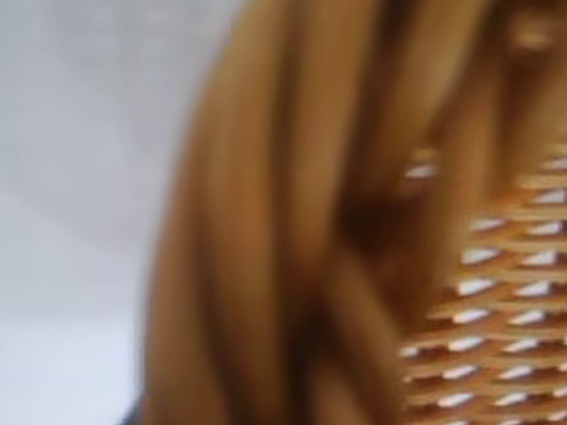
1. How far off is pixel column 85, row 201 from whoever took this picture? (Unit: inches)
8.9 in.
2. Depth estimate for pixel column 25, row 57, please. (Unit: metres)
0.211 m.
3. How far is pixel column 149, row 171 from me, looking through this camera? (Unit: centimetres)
22.8 cm.
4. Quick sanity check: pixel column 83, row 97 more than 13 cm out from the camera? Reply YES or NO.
YES.
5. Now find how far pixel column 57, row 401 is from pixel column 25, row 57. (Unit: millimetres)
80 mm.
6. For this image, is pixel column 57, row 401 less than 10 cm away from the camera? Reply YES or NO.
NO.
